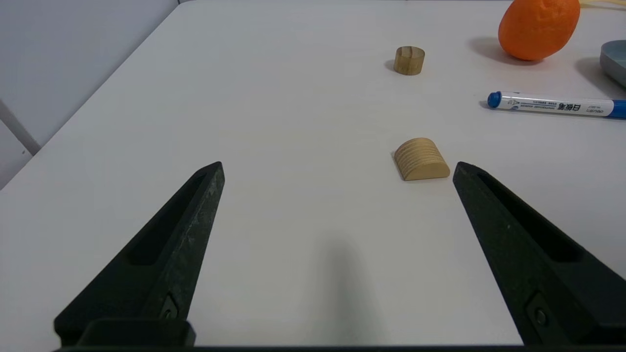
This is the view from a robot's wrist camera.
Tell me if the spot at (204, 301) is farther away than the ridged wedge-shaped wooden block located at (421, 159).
No.
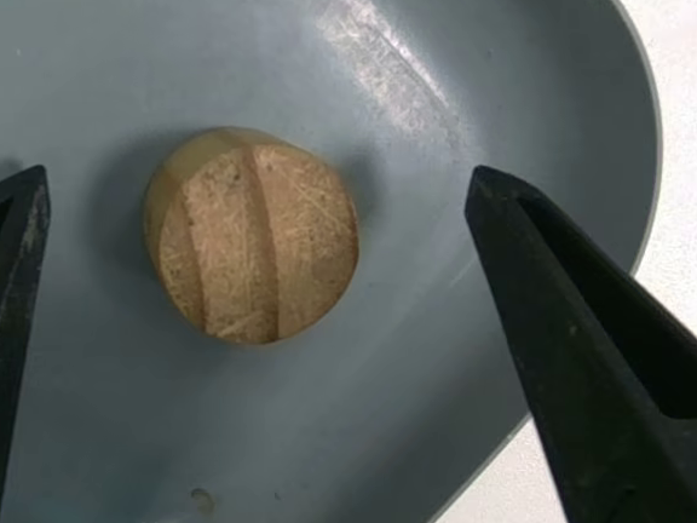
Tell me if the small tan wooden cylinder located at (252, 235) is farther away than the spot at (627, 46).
No.
